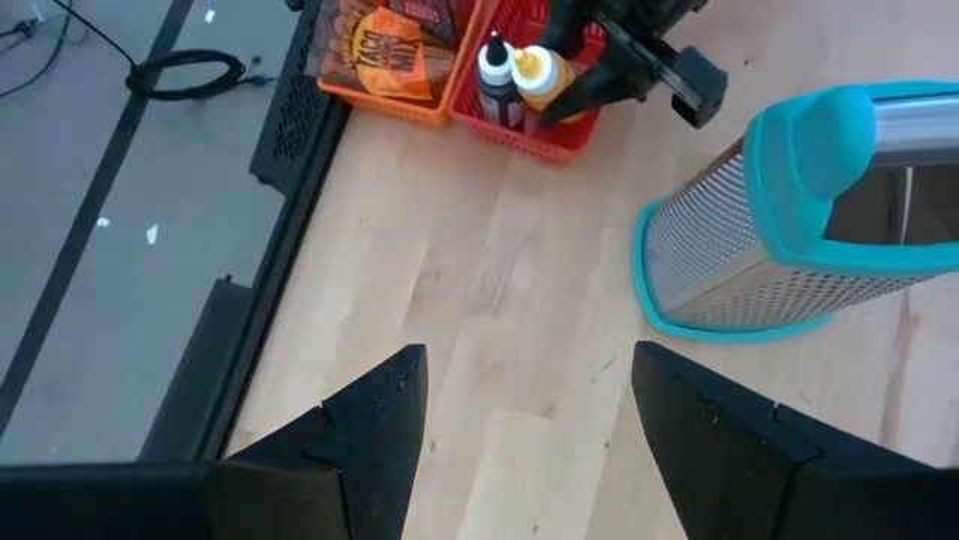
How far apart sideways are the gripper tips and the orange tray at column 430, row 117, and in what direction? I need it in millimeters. 54 mm to the left
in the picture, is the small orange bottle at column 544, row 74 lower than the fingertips no
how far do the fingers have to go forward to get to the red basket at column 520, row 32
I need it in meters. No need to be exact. 0.39 m
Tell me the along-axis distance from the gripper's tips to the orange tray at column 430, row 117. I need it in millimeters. 316 mm
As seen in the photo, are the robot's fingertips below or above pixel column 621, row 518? above
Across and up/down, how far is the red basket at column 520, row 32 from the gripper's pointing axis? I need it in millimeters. 22 mm to the right / 113 mm up
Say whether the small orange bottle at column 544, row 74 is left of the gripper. no
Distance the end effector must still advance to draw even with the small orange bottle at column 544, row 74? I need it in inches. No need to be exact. 10 in
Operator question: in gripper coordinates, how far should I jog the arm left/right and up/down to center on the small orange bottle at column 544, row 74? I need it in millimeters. 31 mm to the right / 72 mm up
